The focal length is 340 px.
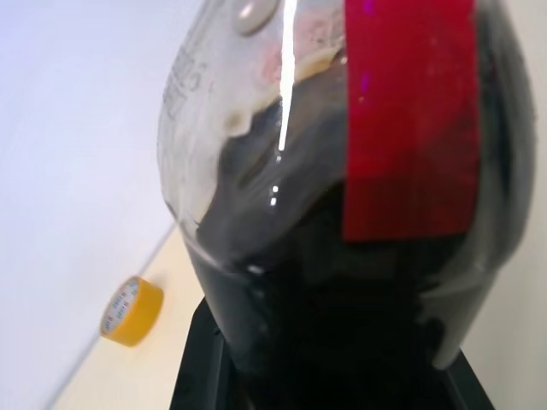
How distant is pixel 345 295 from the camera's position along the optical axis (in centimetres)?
6.5

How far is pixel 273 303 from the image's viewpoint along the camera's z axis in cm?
6.5

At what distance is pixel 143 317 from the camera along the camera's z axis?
49.8 cm

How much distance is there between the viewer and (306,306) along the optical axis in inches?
2.49

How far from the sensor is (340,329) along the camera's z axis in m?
0.062

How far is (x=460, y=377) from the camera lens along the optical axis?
0.067 meters

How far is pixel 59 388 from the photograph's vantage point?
58.0 cm

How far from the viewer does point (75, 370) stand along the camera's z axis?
59.5 centimetres

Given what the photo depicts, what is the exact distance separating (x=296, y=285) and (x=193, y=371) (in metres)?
0.027

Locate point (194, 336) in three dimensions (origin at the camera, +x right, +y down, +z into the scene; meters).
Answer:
(-0.016, 0.027, 0.070)

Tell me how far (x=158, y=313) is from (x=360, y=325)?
509 millimetres

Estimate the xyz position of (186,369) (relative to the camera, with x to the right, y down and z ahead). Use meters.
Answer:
(-0.017, 0.032, 0.067)

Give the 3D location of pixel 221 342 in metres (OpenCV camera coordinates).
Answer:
(-0.010, 0.027, 0.068)

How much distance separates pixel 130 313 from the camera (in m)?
0.489
